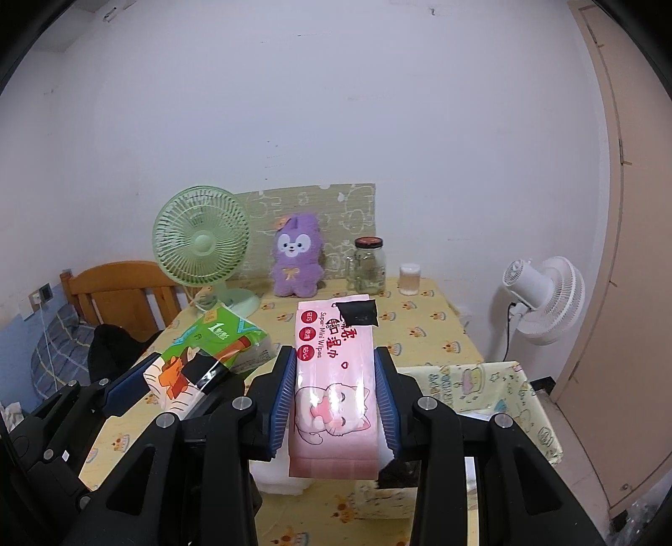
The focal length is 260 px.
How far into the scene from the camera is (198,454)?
64 millimetres

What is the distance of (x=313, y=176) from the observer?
0.667 meters

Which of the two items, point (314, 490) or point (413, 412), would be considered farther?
point (314, 490)

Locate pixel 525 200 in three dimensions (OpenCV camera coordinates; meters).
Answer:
(0.637, -0.294, 0.651)

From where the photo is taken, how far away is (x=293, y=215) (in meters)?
0.715

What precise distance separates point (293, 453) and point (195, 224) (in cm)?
47.9

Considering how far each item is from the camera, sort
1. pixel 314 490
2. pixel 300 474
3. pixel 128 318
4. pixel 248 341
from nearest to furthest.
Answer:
pixel 300 474 → pixel 248 341 → pixel 314 490 → pixel 128 318

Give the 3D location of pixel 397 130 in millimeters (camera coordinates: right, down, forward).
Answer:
(174, -437, 602)

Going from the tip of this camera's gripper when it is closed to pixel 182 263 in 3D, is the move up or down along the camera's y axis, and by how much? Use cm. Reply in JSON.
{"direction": "up", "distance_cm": 9.0}

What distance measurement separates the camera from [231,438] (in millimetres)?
61

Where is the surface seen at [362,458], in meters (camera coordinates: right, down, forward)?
(0.012, 0.072, 0.093)

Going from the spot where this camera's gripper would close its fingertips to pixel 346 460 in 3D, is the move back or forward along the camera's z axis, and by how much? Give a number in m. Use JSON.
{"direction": "back", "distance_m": 0.037}

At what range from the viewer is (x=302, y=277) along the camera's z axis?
0.666 metres

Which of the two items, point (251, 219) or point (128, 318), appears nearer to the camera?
point (251, 219)

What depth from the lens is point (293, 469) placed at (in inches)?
3.67

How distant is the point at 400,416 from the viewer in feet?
0.244

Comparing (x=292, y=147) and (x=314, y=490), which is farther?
(x=292, y=147)

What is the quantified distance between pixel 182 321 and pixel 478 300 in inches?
36.73

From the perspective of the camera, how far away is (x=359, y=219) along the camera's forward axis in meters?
0.717

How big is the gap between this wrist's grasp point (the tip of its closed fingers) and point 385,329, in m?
0.417

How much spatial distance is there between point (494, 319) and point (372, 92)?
2.861 feet

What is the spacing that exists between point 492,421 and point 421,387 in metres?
0.236

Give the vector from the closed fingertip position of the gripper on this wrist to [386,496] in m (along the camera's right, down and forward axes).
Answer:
(0.038, 0.121, 0.018)

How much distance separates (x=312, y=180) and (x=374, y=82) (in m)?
0.345

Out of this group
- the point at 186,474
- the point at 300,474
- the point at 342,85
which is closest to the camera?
the point at 186,474

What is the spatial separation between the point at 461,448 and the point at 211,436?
71 mm

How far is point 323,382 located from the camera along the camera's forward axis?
111 millimetres
